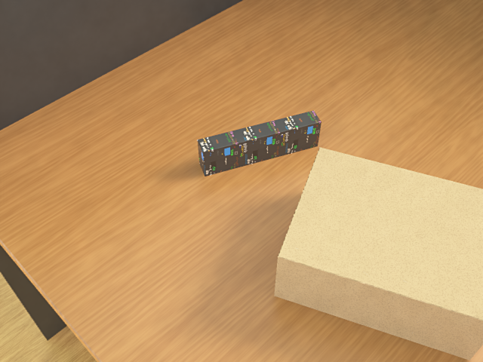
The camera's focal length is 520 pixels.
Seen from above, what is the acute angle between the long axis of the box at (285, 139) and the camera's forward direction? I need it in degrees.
roughly 70°
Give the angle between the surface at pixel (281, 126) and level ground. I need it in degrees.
roughly 0°
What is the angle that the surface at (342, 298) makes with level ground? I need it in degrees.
roughly 90°
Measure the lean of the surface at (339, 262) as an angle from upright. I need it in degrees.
roughly 90°
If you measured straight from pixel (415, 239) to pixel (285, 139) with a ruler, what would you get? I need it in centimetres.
roughly 25.4 centimetres
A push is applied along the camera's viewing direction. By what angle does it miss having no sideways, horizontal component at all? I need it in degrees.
roughly 40°
